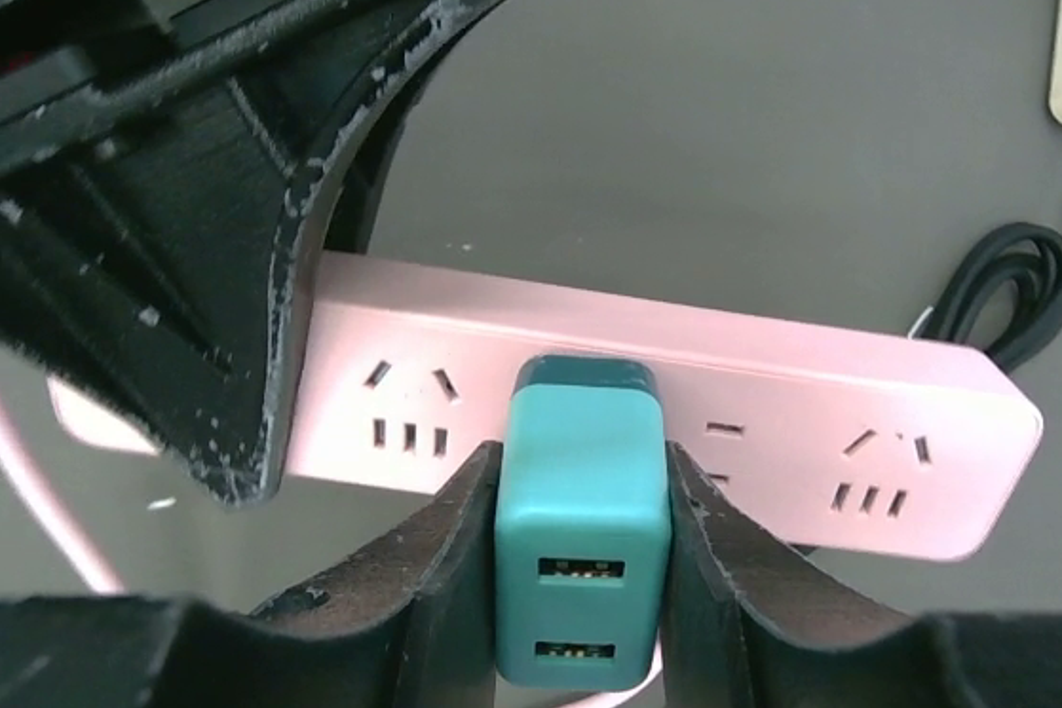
right or left: where does the pink power strip have to go to get to the teal adapter?
left
Taking the pink power strip as the reference, is the teal adapter farther or closer from the camera's point of view?
closer
For grasp planning: is the width of the teal adapter more than 1 centimetre? Reply YES or NO.
YES.
